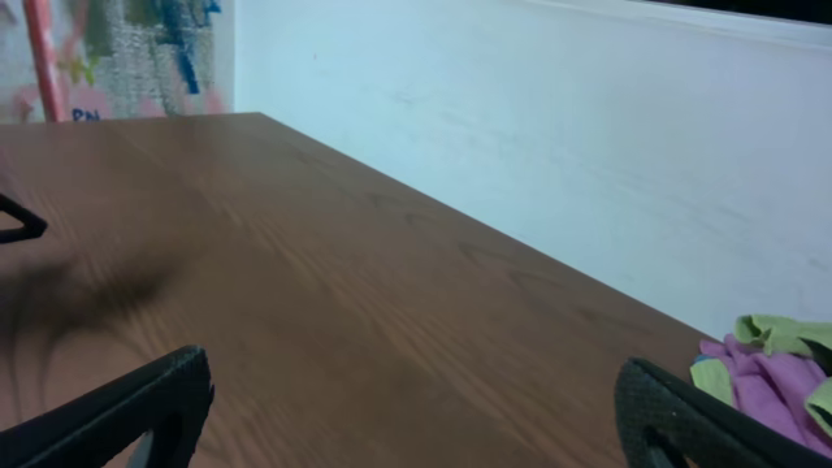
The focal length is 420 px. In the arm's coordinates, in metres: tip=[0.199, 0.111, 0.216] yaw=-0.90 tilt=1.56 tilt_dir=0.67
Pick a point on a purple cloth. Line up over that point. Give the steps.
Purple cloth: at (775, 378)
Spot straight below the gripper: below the picture
Offset right in the picture ≈ 0.336 m
Offset up in the picture ≈ 0.205 m
Picture right, in the arm's axes = (cos(yaw), sin(yaw)) = (cos(-0.90), sin(-0.90)) = (0.622, -0.783)
Picture up, in the arm's axes = (-sin(yaw), cos(yaw)) = (0.783, 0.622)
Move = offset right × picture right + offset up × picture up = 0.336 × (0.622, -0.783) + 0.205 × (0.783, 0.622) = (0.370, -0.136) m
Target = tip + move = (0.199, 0.111) + (0.370, -0.136) = (0.569, -0.025) m
Distance to move = √(0.370² + (-0.136)²) = 0.394 m
Already lined up (within 0.02 m)? 0.394 ≥ 0.02, so no
